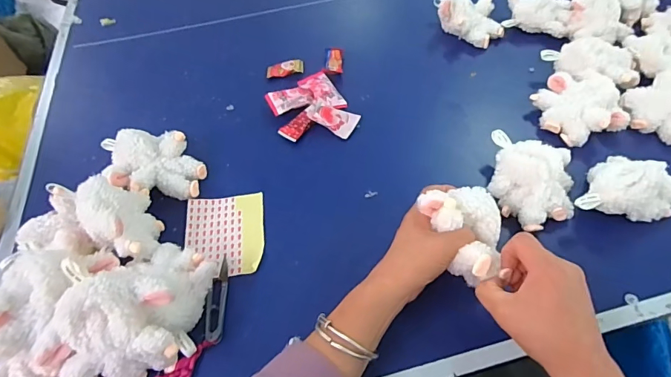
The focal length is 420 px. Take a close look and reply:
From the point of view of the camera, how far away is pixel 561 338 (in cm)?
35.1

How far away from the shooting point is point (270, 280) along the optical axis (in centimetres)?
50.1

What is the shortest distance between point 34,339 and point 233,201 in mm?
263

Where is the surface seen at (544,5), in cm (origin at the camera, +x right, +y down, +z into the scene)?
(36.5, -32.0, 73.2)

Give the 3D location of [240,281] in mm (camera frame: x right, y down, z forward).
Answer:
(-115, 112, 503)

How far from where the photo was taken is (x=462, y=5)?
2.409 feet

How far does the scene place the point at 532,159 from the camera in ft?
1.696

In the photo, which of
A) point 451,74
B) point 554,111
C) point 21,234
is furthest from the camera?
point 451,74

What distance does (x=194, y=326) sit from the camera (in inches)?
18.25

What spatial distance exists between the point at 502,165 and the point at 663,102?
265 mm

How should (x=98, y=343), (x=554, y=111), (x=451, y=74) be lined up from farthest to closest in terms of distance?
1. (x=451, y=74)
2. (x=554, y=111)
3. (x=98, y=343)

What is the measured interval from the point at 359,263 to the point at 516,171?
22.6 centimetres

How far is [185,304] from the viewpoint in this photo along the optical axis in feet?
1.463

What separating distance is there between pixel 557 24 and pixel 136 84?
2.432 ft

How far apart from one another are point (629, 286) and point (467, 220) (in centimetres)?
20.3

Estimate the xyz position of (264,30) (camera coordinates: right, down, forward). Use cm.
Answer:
(-13.6, -30.5, 80.6)

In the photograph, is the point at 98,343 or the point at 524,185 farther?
the point at 524,185

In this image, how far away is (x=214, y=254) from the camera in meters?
0.527

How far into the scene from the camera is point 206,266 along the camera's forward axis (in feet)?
1.535

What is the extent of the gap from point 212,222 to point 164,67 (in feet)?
1.219

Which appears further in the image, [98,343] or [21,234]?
[21,234]

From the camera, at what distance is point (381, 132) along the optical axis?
63.6 cm

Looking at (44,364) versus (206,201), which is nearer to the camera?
(44,364)
